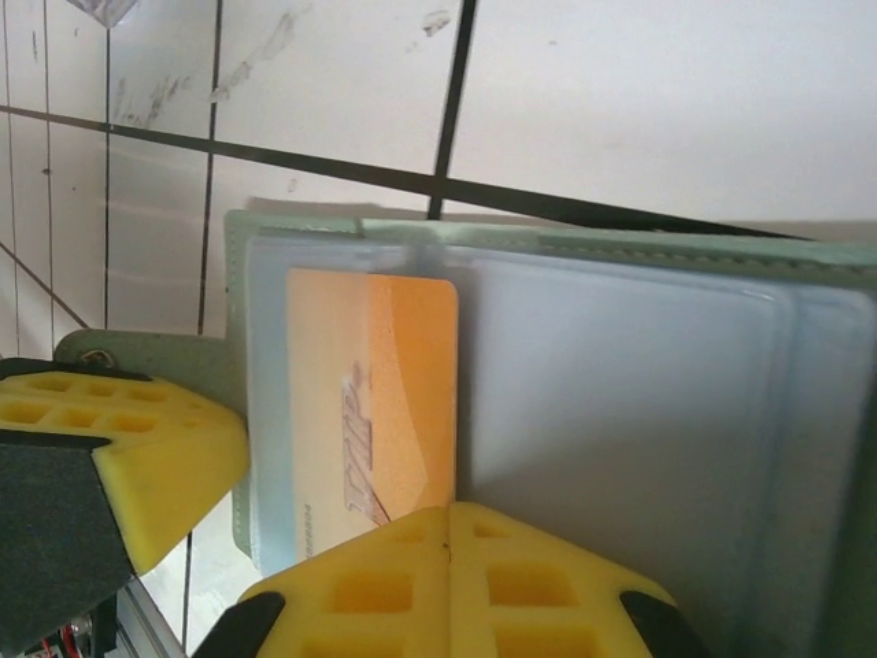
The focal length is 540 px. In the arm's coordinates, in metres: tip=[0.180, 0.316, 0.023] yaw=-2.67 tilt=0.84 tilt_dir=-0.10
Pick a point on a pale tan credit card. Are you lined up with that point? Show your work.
Pale tan credit card: pixel (373, 336)
Spot straight below the gripper: (496, 513)
Gap right in the image ≈ -0.017 m
Gap up in the image ≈ 0.035 m
Image right, in the arm's axes = (cos(yaw), sin(yaw)) = (cos(-2.67), sin(-2.67)) = (-0.891, -0.454)
Image up, in the arm's axes = (-sin(yaw), cos(yaw)) = (0.454, -0.891)
Move = gap right × image right + gap up × image up = -0.017 × (-0.891, -0.454) + 0.035 × (0.454, -0.891) = (0.031, -0.023) m
New position = tip + move = (0.180, 0.316) + (0.031, -0.023) = (0.211, 0.293) m
Distance to move = √(0.031² + (-0.023)²) = 0.039 m
Lined up (within 0.02 m)? 0.039 ≥ 0.02, so no
